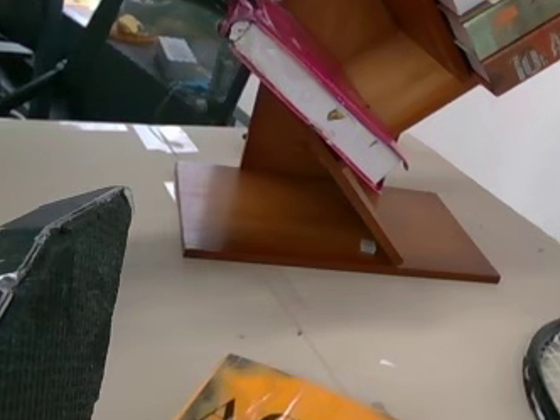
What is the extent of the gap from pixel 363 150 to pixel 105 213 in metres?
0.41

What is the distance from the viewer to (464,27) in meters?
0.44

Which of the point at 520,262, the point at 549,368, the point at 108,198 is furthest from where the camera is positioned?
the point at 520,262

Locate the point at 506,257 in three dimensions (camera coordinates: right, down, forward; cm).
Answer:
(22.5, 4.6, 66.0)

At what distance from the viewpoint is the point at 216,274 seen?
0.52 meters

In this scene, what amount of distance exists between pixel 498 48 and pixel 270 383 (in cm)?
26.6

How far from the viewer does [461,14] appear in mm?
439

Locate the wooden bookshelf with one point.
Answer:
[346,58]

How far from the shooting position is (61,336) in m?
0.08

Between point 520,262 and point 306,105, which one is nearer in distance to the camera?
point 306,105

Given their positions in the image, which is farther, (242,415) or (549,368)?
(549,368)

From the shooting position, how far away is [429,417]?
0.43 metres

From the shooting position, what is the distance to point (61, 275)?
0.08 meters

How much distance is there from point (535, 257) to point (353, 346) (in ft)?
0.94

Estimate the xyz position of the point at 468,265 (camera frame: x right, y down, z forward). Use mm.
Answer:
(171, 50, 606)

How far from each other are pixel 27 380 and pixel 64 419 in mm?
11

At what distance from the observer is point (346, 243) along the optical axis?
1.946 feet

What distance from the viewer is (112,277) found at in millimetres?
97
